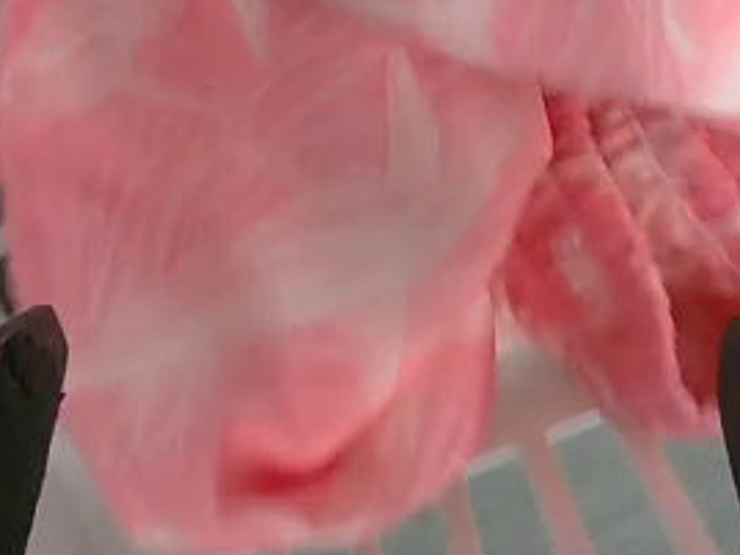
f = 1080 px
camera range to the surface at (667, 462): 22.7 centimeters.
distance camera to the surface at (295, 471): 19.7 centimeters.
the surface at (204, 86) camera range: 18.4 centimeters.
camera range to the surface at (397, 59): 18.1 centimeters.
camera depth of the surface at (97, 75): 18.2 centimeters.
